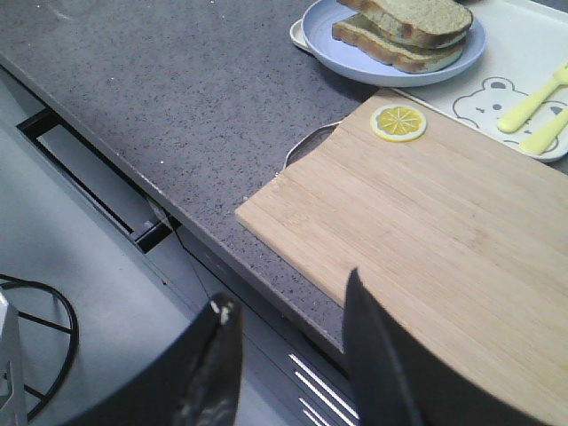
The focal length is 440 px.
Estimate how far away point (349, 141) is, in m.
0.462
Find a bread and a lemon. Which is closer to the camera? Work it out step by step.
Bread: pixel (356, 30), depth: about 54.3 cm
Lemon: pixel (399, 123), depth: about 46.6 cm
Depths: 46.6 < 54.3
Closer: lemon
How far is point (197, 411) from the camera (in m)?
0.070
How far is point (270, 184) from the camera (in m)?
0.435
